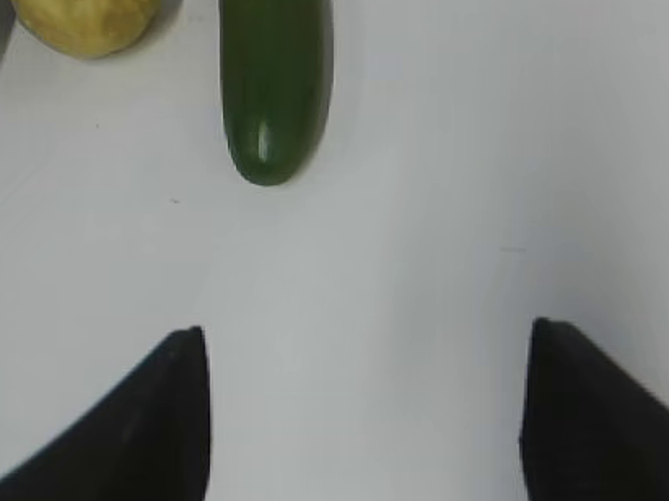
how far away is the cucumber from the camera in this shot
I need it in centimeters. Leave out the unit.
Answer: 34.7
